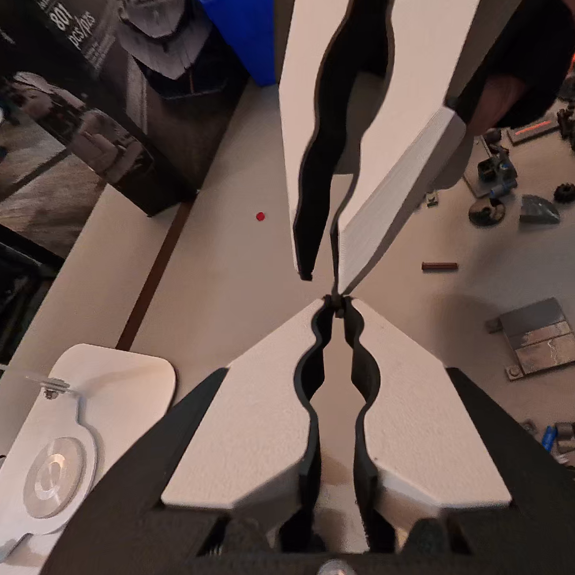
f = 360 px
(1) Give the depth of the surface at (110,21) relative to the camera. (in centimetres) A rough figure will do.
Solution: 35
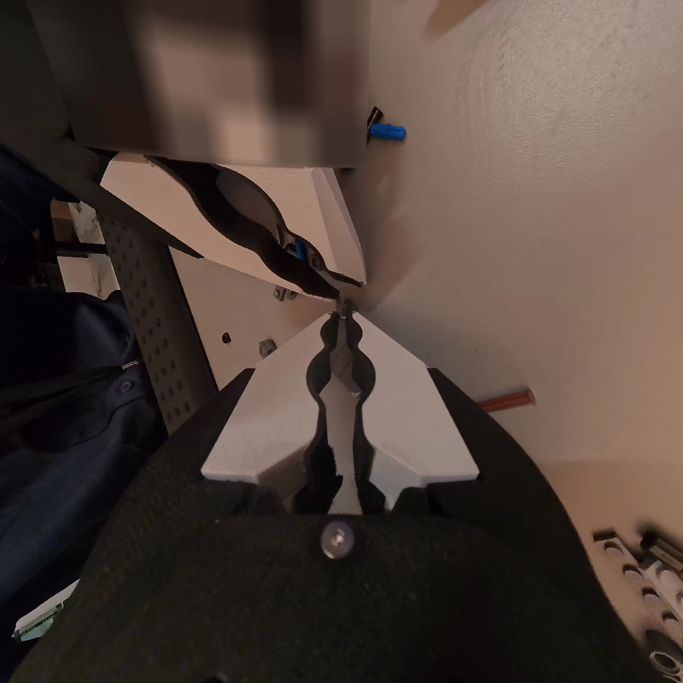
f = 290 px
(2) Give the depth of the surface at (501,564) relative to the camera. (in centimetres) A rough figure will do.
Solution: 5
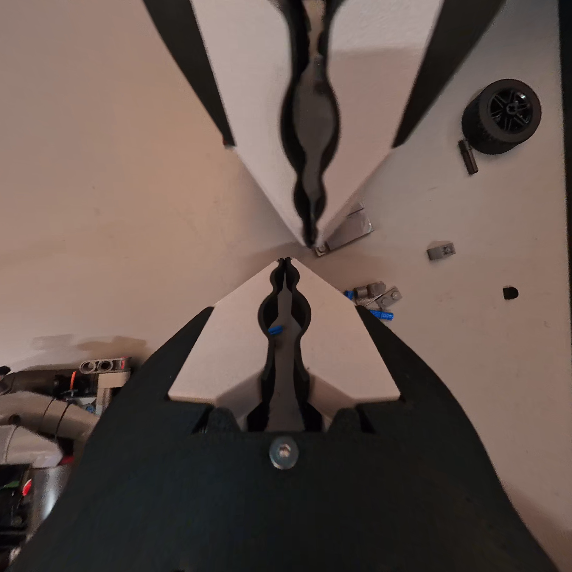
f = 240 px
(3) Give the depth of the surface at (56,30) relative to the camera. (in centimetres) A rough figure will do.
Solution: 16
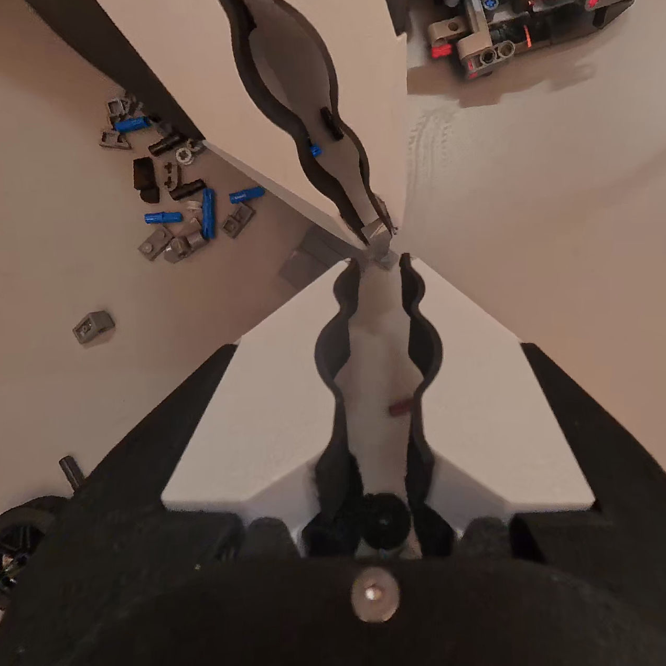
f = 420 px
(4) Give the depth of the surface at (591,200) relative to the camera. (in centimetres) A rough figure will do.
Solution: 18
